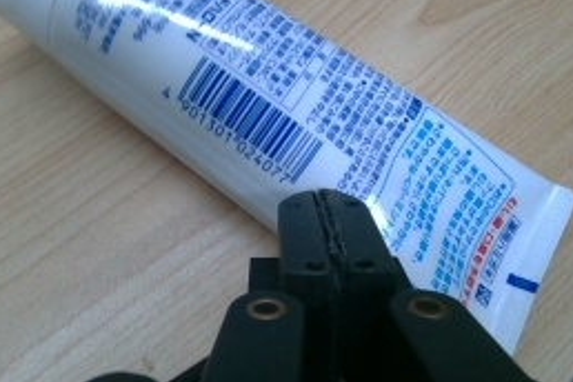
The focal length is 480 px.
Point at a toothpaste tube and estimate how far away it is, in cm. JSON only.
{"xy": [274, 112], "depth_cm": 10.9}
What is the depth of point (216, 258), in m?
0.122
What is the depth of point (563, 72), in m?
0.151
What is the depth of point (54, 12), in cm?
11.0
